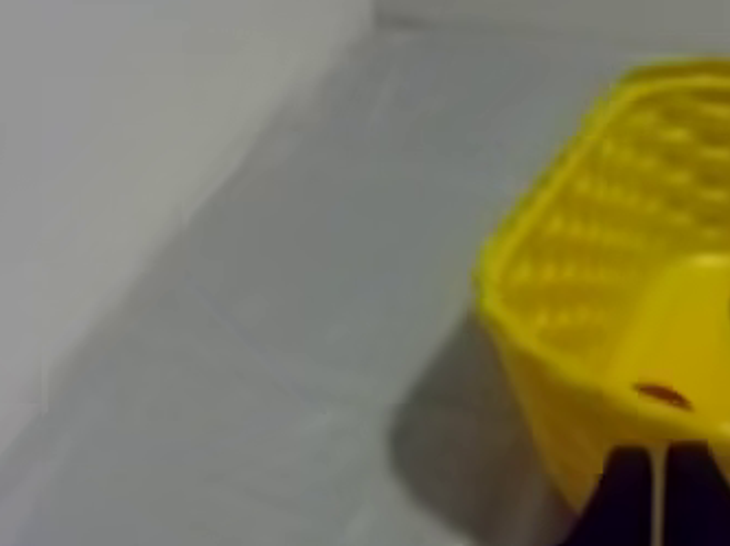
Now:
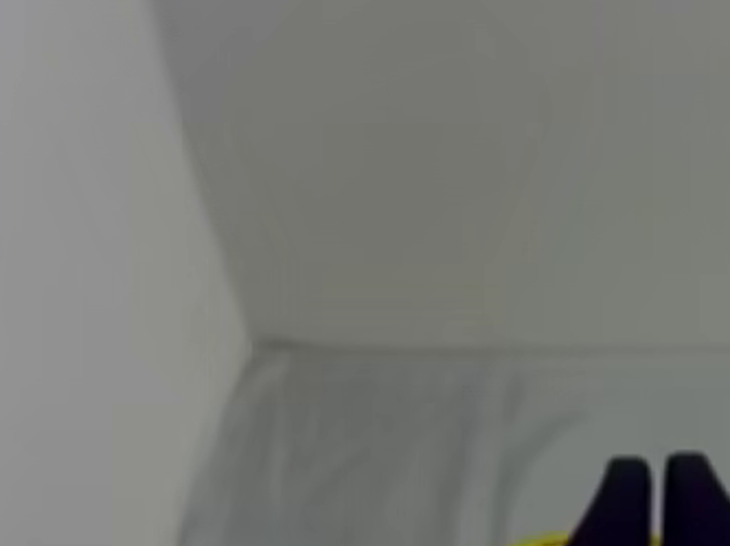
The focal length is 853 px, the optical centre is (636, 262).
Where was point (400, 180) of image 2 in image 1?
out of view
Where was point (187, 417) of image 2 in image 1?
[287, 21]
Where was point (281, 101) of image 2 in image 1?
out of view
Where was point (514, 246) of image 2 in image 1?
out of view
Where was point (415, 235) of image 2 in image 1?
out of view
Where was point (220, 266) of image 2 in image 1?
out of view
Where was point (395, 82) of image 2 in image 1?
out of view
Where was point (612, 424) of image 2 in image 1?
out of view
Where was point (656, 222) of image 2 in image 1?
out of view
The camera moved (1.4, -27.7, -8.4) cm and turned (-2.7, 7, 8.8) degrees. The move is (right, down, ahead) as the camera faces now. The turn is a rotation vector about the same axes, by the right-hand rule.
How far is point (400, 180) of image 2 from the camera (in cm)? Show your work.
Same point in image 1: out of view, so can't triangulate
Depth ≈ 64.3 cm
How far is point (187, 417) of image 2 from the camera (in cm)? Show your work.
Same point in image 1: (287, 21)
Lens distortion: too large to triangulate
Depth ≈ 59.9 cm
